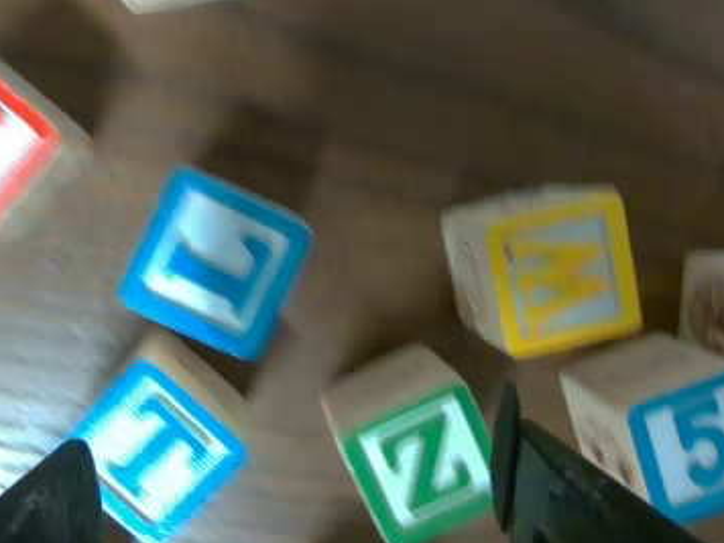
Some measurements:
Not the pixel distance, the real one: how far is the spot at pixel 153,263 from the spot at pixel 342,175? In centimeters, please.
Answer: 5.6 centimetres.
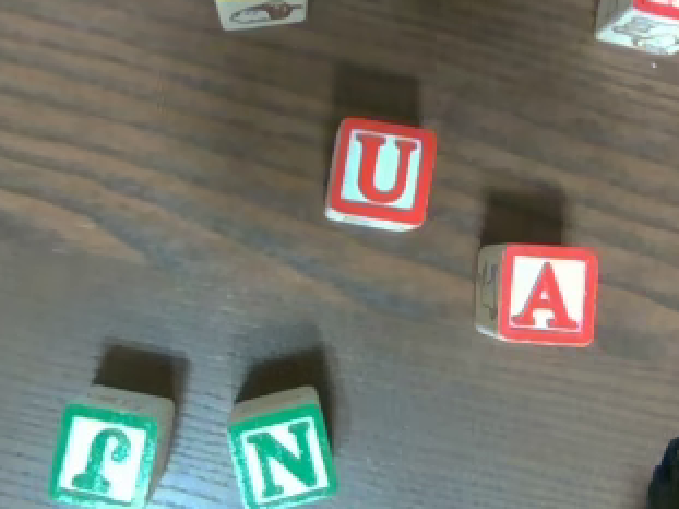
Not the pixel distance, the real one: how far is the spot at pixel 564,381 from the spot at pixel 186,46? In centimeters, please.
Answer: 17.8 centimetres.
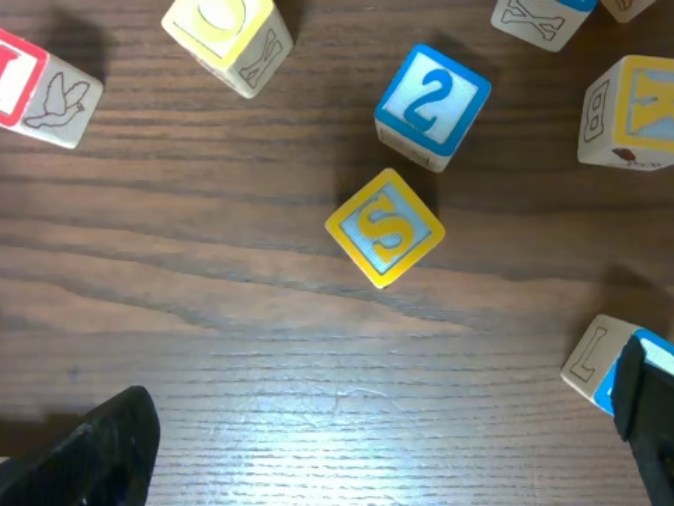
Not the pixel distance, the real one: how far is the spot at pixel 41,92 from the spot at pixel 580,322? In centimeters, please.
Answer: 21.8 centimetres.
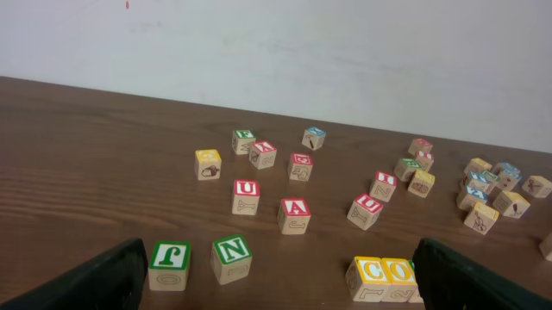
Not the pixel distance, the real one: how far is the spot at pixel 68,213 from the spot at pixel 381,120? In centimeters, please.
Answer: 62.1 centimetres.
